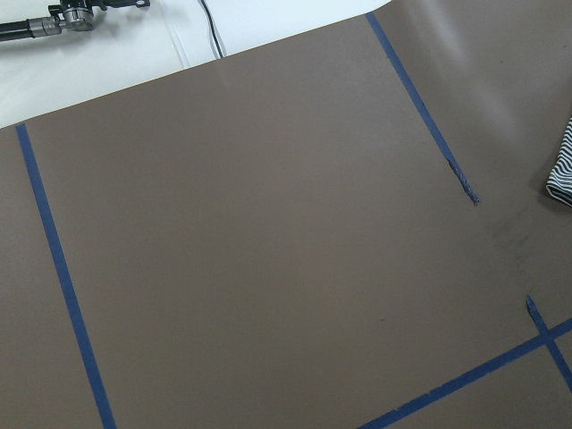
[INFO] camera-to-point at <227, 219> distance: 16.2 in
[INFO] point-to-point distance the point at <75, 120>–the point at <275, 75>: 8.5 in
[INFO] range to the point at <275, 75>: 18.0 in
[INFO] depth at the point at <2, 153>: 16.2 in
[INFO] range the point at <502, 197> to the point at <398, 124>: 5.3 in
